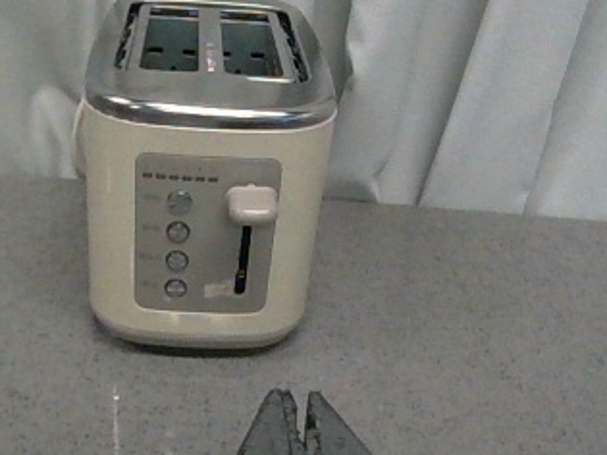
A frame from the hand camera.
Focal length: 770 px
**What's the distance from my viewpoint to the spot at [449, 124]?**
27.4 in

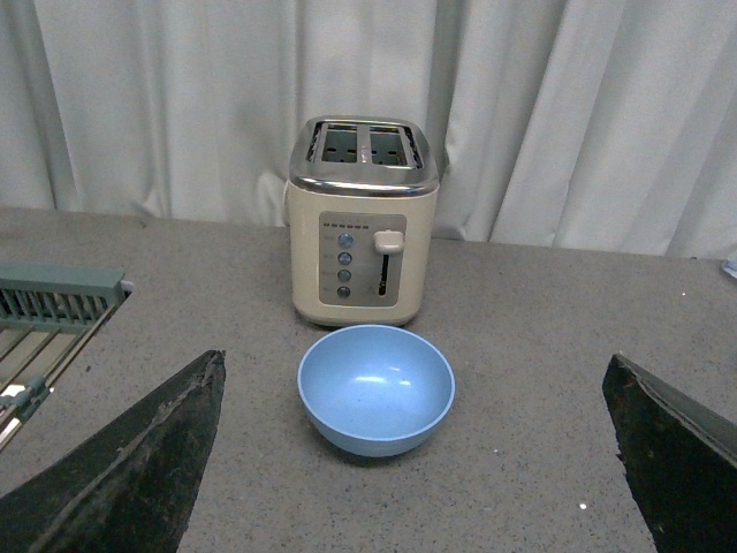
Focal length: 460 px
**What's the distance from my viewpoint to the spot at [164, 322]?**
20.5 in

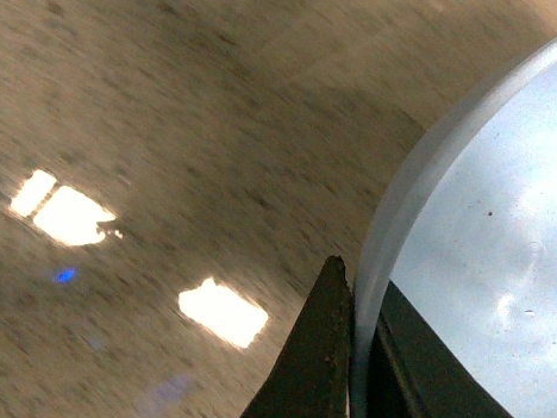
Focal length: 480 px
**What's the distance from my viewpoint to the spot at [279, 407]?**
2.5 in

